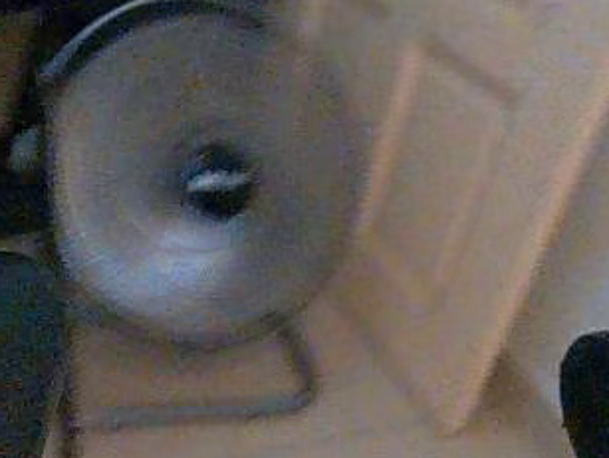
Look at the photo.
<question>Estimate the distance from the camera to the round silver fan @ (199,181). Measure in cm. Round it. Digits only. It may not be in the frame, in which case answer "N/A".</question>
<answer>94</answer>
